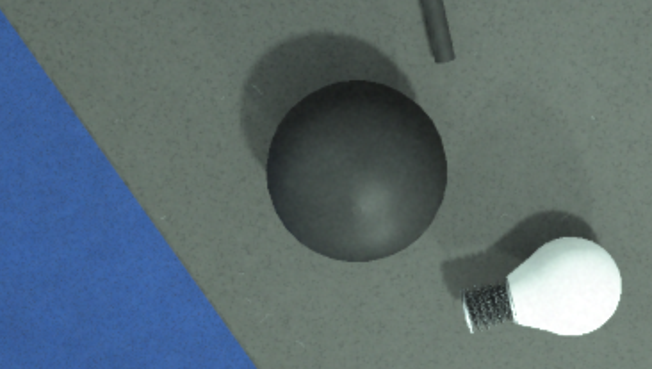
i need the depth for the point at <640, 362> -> 0.386 m
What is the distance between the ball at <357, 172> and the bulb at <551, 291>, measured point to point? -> 0.087 m
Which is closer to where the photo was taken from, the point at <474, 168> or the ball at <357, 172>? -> The ball at <357, 172>
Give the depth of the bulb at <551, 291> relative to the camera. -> 0.340 m
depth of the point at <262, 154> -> 0.357 m
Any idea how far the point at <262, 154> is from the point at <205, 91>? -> 0.028 m
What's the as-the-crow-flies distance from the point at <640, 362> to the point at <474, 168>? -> 0.104 m
